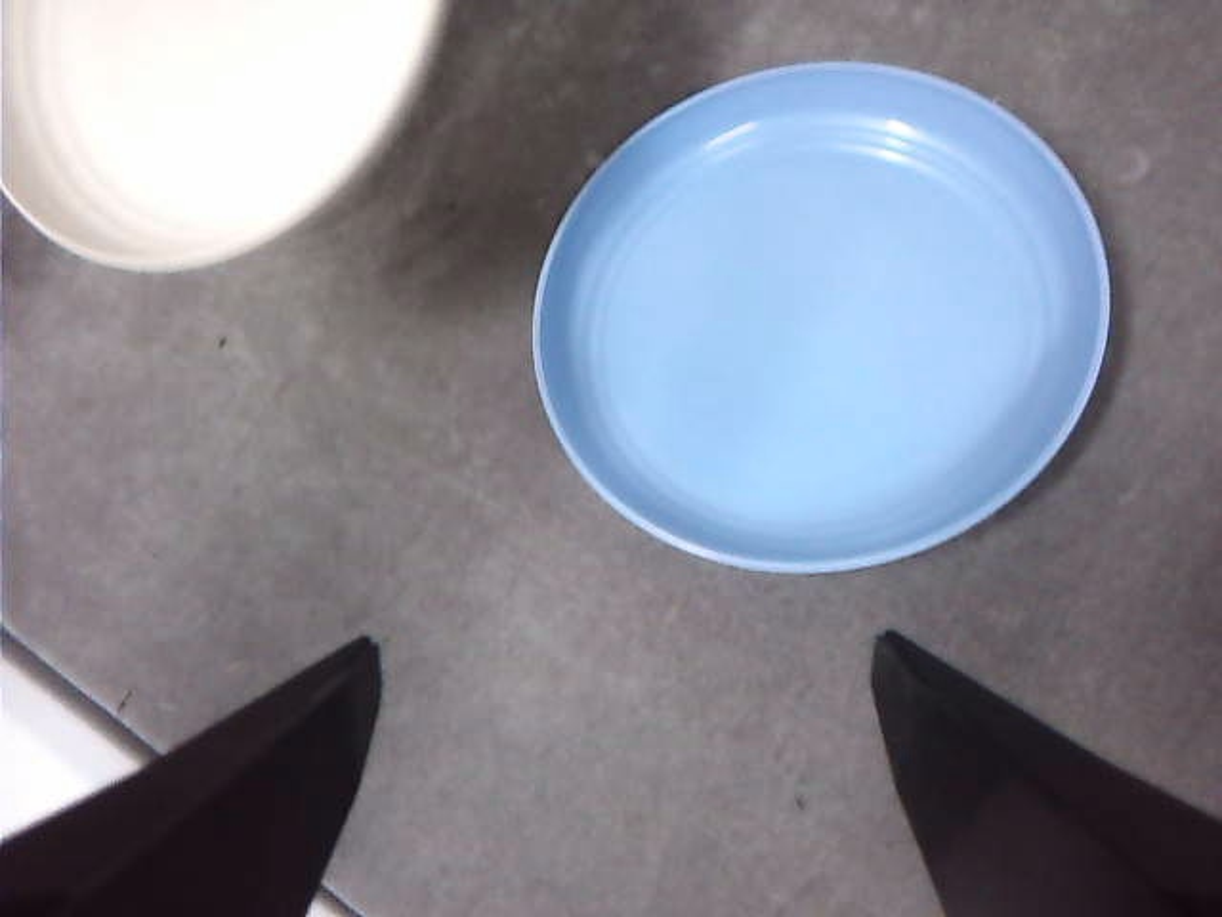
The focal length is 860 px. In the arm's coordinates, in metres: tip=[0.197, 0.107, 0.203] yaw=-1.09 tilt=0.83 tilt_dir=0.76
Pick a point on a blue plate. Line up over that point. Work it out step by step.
Blue plate: at (825, 316)
Spot straight below the gripper: (780, 763)
Offset right in the image ≈ 0.028 m
Offset up in the image ≈ 0.157 m
Image right, in the arm's axes = (cos(yaw), sin(yaw)) = (cos(-1.09), sin(-1.09)) = (0.462, -0.887)
Image up, in the arm's axes = (-sin(yaw), cos(yaw)) = (0.887, 0.462)
Move = offset right × image right + offset up × image up = 0.028 × (0.462, -0.887) + 0.157 × (0.887, 0.462) = (0.152, 0.048) m
Target = tip + move = (0.197, 0.107) + (0.152, 0.048) = (0.349, 0.155) m
Length of the move = √(0.152² + 0.048²) = 0.159 m
Lined up before the move (within 0.02 m)? 0.159 ≥ 0.02, so no
